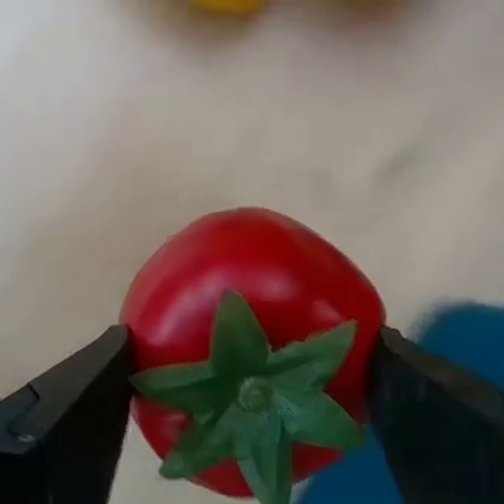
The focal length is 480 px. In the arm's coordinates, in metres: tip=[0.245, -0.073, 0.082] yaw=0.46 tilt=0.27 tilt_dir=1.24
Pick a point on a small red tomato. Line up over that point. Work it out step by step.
Small red tomato: at (249, 332)
Spot straight below the gripper: (238, 353)
Error right in the picture ≈ -0.003 m
Error up in the picture ≈ 0.012 m
Picture right, in the arm's axes = (cos(yaw), sin(yaw)) = (cos(0.46), sin(0.46)) = (0.896, 0.444)
Picture up, in the arm's axes = (-sin(yaw), cos(yaw)) = (-0.444, 0.896)
Move = error right × picture right + error up × picture up = -0.003 × (0.896, 0.444) + 0.012 × (-0.444, 0.896) = (-0.008, 0.009) m
New position = tip + move = (0.245, -0.073) + (-0.008, 0.009) = (0.237, -0.064) m
Length of the move = √((-0.008)² + 0.009²) = 0.012 m
Lined up before the move (within 0.02 m)? 0.012 < 0.02, so yes
